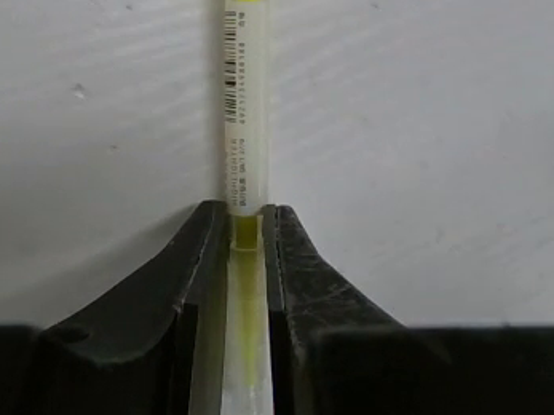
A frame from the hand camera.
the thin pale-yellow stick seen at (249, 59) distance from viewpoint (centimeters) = 14.1
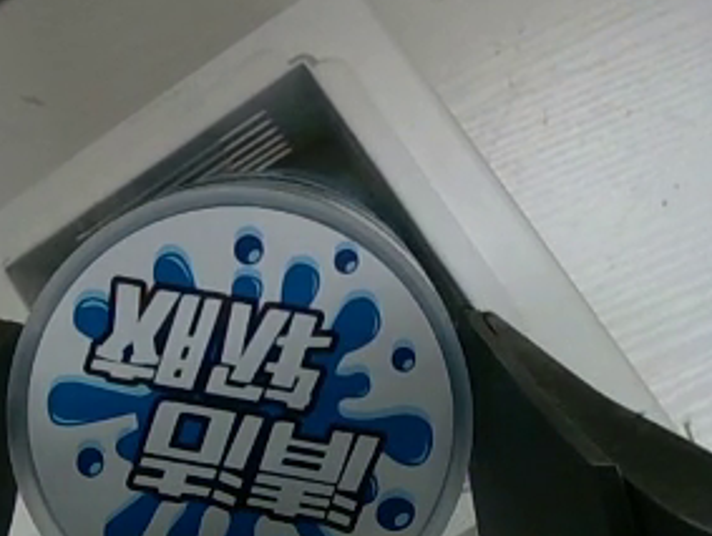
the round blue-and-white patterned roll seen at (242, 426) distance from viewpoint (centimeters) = 13.1
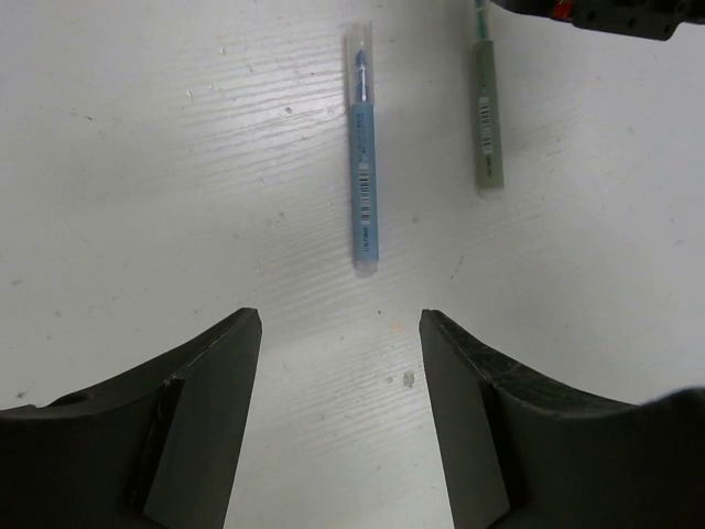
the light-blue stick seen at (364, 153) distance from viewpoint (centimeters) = 21.2
